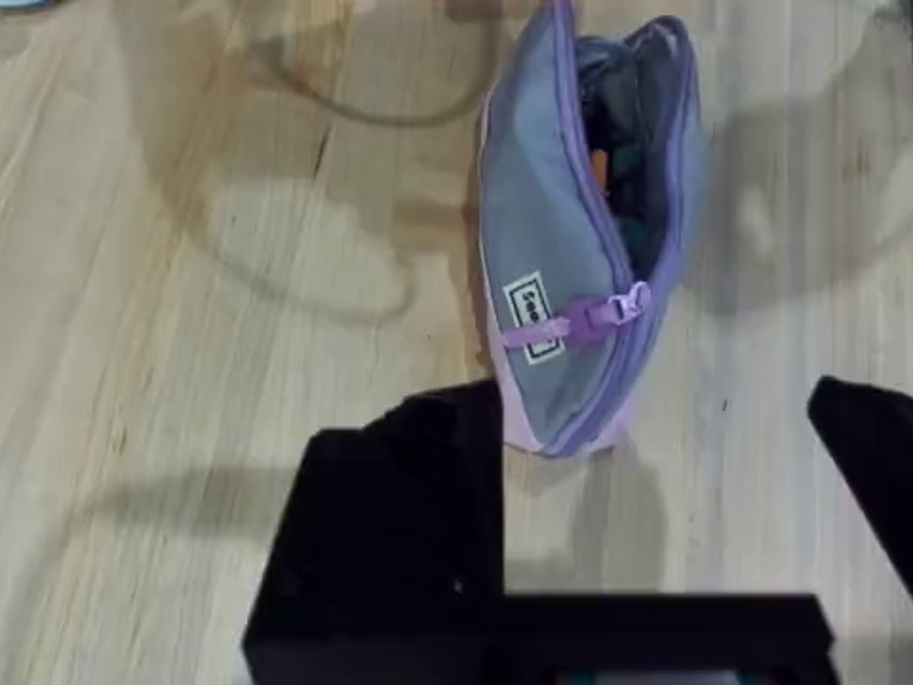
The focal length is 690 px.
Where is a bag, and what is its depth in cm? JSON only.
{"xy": [562, 227], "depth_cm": 30.2}
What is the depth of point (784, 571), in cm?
37.3
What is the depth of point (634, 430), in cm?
37.5
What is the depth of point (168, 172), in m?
0.356
